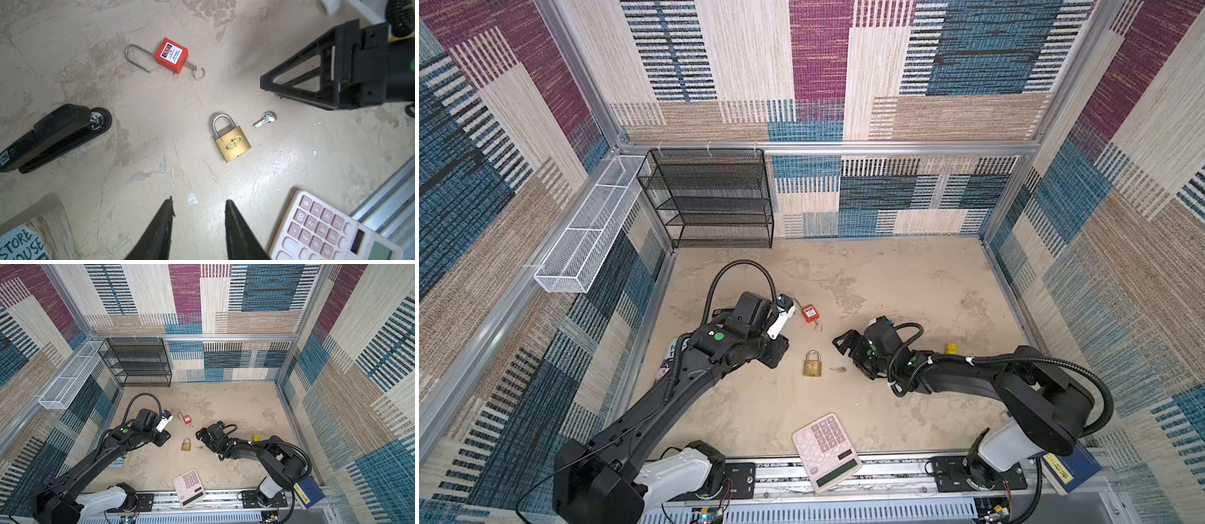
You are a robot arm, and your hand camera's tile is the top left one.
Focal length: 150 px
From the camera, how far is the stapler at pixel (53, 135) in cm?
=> 19.2 cm
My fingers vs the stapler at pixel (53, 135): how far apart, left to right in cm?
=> left: 18.9 cm
